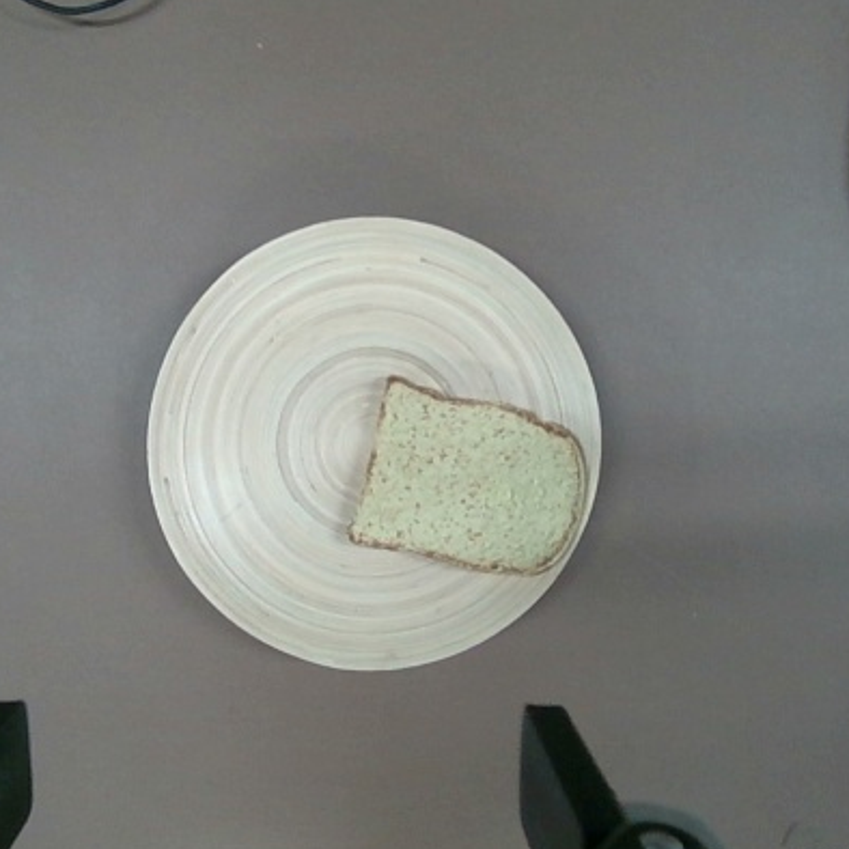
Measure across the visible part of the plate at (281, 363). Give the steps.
Actual size ≈ 30.7 cm
Opposite edges: (273, 645), (474, 242)
Apparent size = √((474 - 273)² + (645 - 242)²) = 450 px
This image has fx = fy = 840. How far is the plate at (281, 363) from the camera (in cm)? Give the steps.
Distance = focal length · actual size / apparent size = 840 · 30.7 / 450 = 57.3 cm
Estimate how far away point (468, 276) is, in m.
0.555
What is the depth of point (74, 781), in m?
0.614
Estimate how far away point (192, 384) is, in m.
0.568
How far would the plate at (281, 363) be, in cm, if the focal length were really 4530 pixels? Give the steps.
Distance = focal length · actual size / apparent size = 4530 · 30.7 / 450 = 309.0 cm
